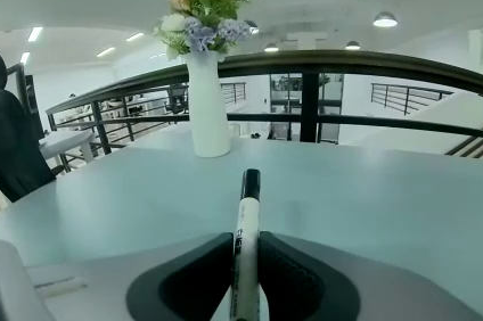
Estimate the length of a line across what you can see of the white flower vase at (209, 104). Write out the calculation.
Real size ≈ 8.6 cm
Endpoints: (188, 106), (224, 103)
Size in pixels = √((224 - 188)² + (106 - 103)²) = 36 px
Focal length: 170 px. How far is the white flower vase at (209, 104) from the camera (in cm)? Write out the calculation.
Distance from the camera = focal length × real size / size in pixels = 170 × 8.6 / 36 = 40.6 cm
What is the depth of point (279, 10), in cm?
386.3
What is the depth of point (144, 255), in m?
0.159
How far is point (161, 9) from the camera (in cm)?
258.8
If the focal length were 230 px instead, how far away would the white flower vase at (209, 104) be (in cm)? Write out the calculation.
Distance from the camera = focal length × real size / size in pixels = 230 × 8.6 / 36 = 54.9 cm
